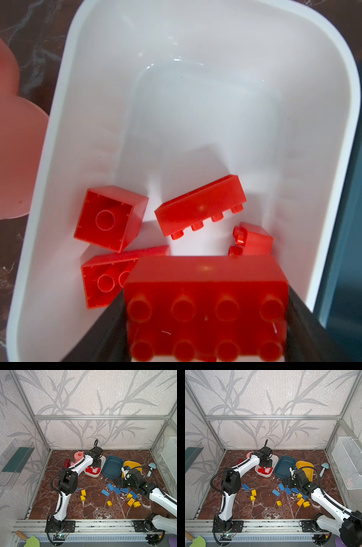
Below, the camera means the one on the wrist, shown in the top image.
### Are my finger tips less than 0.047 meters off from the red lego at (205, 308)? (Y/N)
Y

